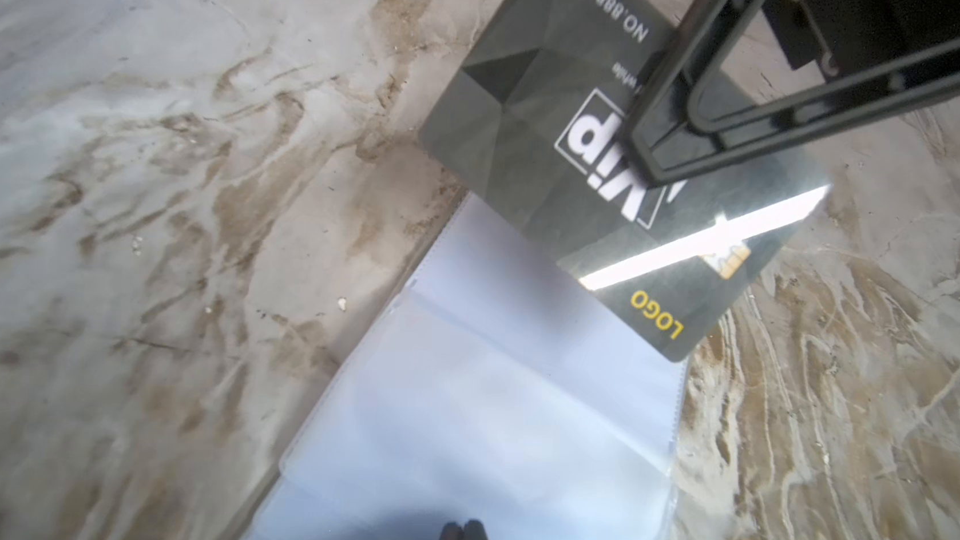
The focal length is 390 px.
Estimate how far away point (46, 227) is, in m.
0.105
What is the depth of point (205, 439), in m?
0.097
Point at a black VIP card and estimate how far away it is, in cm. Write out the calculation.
Pixel: (665, 249)
Opposite edges: (484, 30), (760, 270)
Span in pixels = √((760 - 484)² + (270 - 30)²) = 366 px
Actual span ≈ 9.6 cm
Distance = focal length · actual span / span in pixels = 390 · 9.6 / 366 = 10.2 cm
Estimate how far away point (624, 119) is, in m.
0.101
